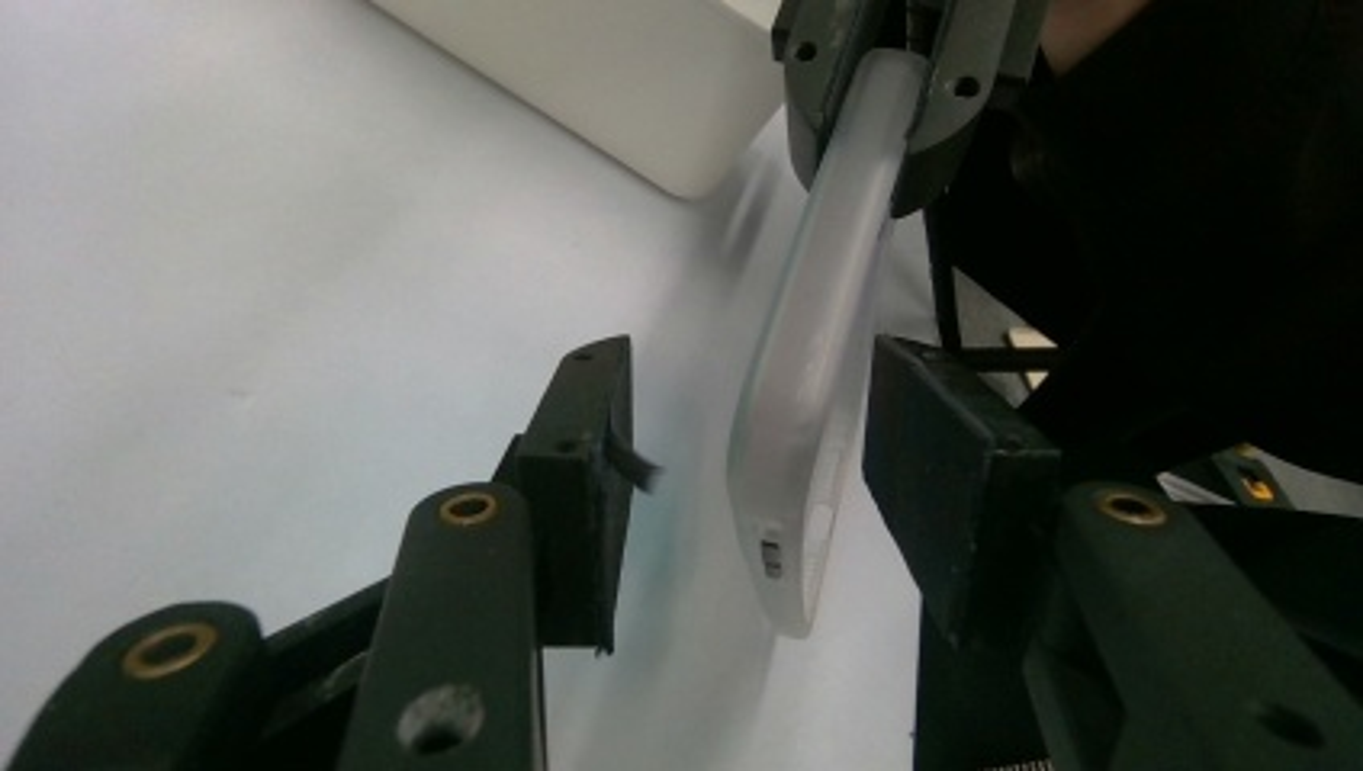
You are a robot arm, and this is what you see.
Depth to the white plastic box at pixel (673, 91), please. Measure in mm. roughly 290 mm
